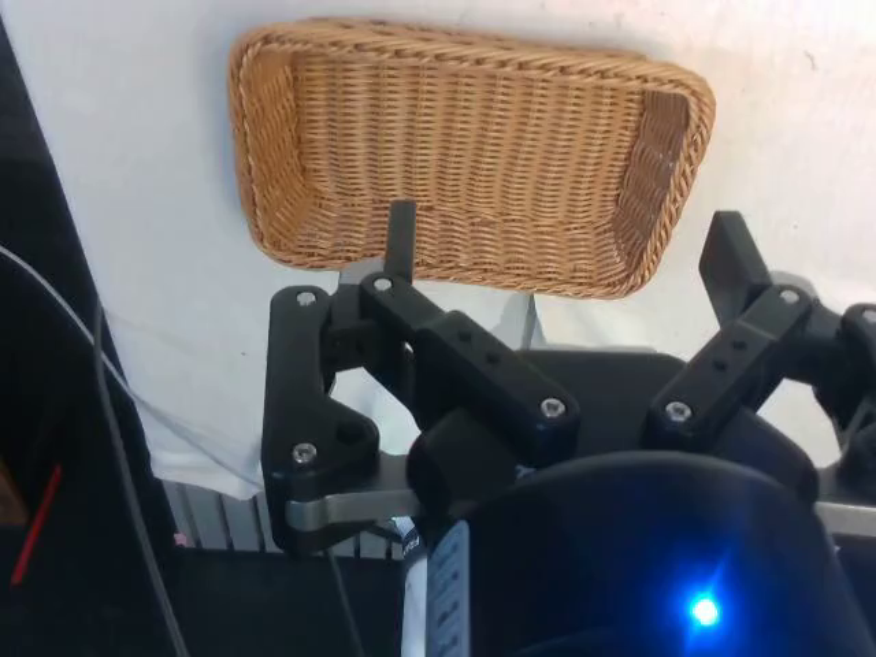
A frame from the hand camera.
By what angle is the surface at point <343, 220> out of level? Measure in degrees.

Roughly 59 degrees

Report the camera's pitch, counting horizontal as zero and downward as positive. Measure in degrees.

Roughly 44 degrees

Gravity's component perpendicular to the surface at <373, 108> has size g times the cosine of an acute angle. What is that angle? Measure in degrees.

Roughly 1 degree

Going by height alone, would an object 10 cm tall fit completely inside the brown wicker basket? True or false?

False

